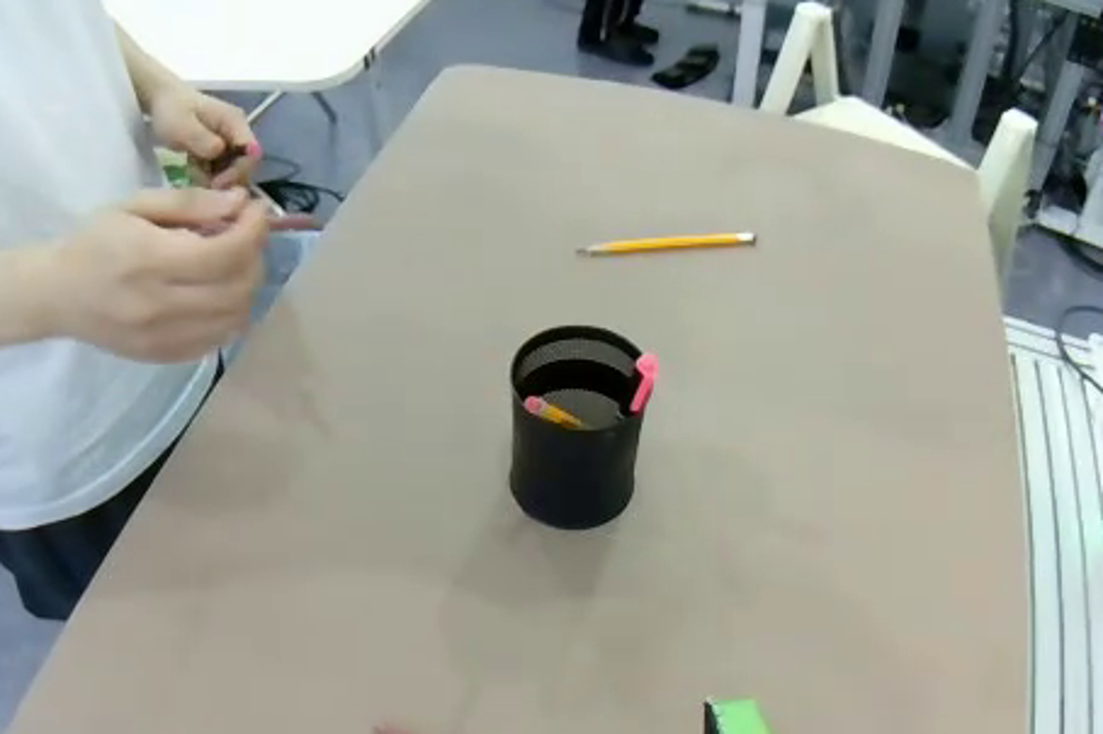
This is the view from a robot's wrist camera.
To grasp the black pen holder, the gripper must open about 0.073 m.
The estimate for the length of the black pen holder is 0.125 m.
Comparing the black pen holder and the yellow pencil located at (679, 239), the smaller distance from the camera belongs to the black pen holder.
